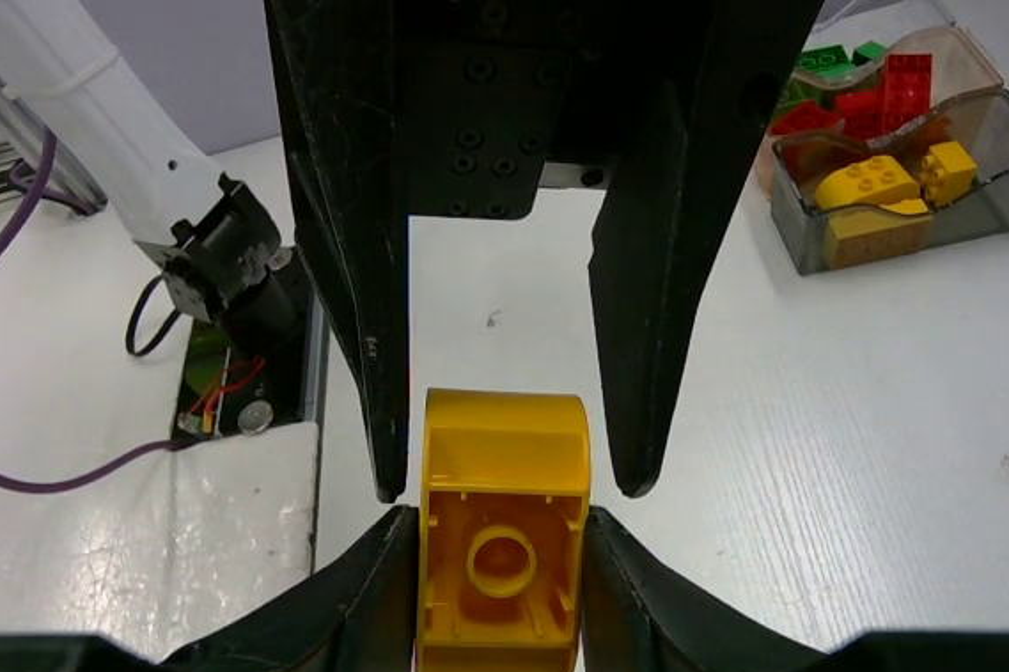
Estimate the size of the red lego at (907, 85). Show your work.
Real size ≈ 5.0 cm
Opposite edges: (907, 55), (907, 121)
Size in the image = 121 - 55 = 66 px
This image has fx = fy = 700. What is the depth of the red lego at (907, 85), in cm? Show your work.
Distance = focal length × real size / size in the image = 700 × 5.0 / 66 = 53.0 cm
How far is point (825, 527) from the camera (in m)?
0.408
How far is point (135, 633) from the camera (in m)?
0.472
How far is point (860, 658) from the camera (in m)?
0.036
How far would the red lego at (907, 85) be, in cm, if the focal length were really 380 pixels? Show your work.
Distance = focal length × real size / size in the image = 380 × 5.0 / 66 = 28.8 cm
